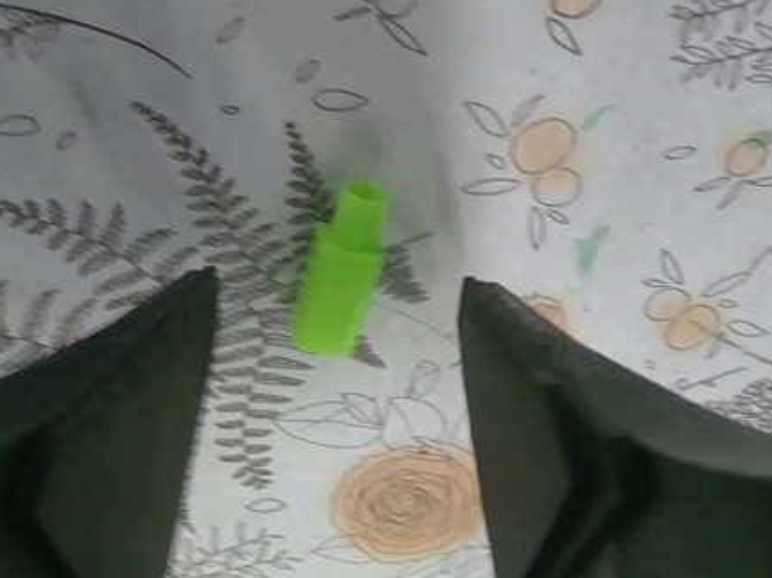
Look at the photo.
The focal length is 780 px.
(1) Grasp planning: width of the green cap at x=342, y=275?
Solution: Roughly 0.014 m.
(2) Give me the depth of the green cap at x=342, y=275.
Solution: Roughly 0.153 m.
